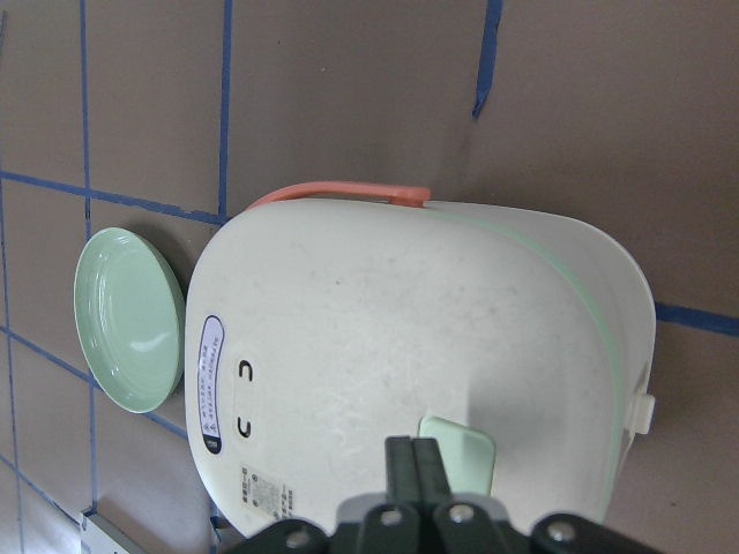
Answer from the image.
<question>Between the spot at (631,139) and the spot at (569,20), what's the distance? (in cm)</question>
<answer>It comes to 7.7cm.</answer>
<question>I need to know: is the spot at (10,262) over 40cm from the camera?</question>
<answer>Yes.</answer>
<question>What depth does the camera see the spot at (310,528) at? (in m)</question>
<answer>0.111m or so.</answer>
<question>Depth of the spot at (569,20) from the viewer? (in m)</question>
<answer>That's 0.301m.</answer>
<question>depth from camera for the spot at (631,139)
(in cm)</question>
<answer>Around 29.1cm.</answer>
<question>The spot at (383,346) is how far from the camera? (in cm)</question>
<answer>Depth: 17.5cm.</answer>
